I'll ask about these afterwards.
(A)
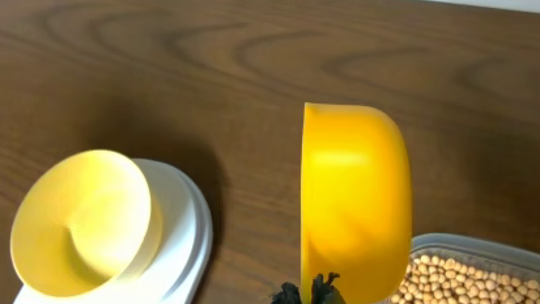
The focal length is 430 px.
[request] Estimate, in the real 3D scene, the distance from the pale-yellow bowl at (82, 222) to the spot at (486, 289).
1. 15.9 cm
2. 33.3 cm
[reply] 2
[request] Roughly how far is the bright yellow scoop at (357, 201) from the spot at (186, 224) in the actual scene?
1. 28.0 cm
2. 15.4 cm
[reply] 1
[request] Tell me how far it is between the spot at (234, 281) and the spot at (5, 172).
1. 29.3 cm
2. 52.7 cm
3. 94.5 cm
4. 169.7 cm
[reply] 1
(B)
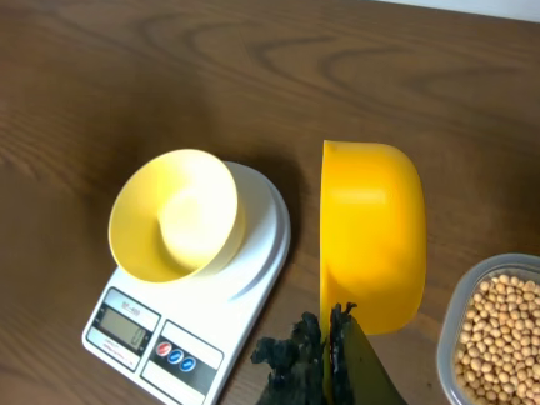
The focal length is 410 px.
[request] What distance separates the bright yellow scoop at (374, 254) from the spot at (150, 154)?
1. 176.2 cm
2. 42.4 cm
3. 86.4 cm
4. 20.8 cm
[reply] 2
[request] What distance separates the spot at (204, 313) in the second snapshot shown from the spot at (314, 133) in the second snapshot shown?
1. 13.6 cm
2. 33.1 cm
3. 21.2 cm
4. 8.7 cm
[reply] 3
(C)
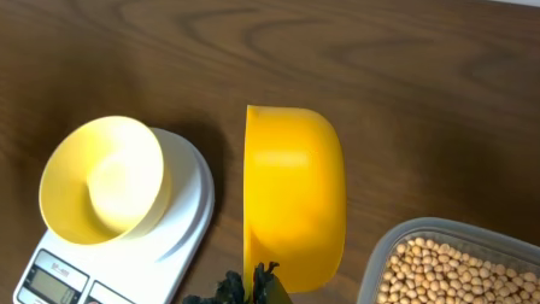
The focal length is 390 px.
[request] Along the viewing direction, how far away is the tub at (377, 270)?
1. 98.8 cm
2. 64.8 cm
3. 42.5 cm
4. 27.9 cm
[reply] 4
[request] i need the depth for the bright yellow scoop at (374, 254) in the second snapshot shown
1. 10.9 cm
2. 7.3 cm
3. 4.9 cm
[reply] 1
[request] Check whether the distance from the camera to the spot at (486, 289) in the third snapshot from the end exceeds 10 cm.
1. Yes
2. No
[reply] 1
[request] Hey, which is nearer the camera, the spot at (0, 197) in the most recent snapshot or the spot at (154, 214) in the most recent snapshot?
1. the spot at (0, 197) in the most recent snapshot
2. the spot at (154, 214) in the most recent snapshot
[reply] 2
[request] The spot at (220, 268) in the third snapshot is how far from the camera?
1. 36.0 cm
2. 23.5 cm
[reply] 1
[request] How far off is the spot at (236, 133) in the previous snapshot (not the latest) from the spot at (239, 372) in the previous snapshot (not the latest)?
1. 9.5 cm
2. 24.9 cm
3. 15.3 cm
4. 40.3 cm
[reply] 2
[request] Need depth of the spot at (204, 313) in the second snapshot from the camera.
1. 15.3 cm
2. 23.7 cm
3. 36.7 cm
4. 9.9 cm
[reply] 3
